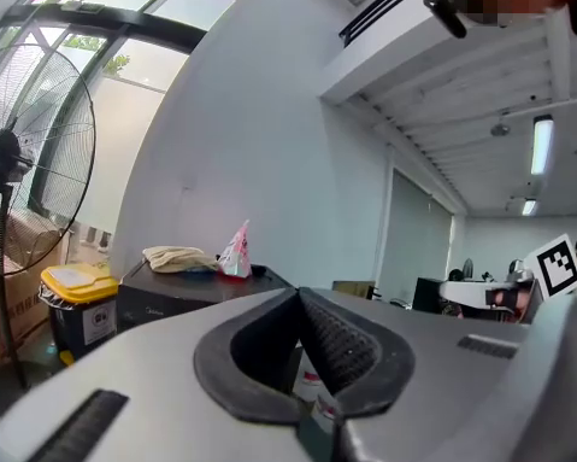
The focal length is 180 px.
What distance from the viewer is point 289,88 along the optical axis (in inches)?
49.83

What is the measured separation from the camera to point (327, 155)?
1.495m

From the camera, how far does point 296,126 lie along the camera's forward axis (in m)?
1.335

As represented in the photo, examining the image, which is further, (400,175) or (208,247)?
(400,175)

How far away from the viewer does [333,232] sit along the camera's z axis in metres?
1.599

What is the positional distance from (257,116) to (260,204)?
669 millimetres

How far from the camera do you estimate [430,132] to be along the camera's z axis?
1670mm

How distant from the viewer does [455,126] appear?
1.385 m

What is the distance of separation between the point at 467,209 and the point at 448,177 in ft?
6.111

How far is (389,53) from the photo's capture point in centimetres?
76.0

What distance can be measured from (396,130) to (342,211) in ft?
4.478

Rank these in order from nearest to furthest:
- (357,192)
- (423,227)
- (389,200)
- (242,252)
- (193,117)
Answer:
(242,252) < (193,117) < (357,192) < (389,200) < (423,227)

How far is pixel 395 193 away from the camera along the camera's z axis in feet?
7.402

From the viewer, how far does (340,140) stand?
1554 mm

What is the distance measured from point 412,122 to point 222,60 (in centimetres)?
211.3

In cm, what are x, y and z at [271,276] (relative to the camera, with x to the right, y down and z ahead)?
(-8.0, 21.6, 85.3)

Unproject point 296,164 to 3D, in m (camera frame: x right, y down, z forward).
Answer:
(0.065, -0.526, 1.371)

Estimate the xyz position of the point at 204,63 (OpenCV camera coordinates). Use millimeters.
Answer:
(-654, -1210, 940)

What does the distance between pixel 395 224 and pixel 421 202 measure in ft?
3.149

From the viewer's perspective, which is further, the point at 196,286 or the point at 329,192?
the point at 329,192

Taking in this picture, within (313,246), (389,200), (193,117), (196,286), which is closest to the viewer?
(196,286)

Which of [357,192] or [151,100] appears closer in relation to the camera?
[151,100]

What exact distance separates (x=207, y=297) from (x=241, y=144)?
3.446ft
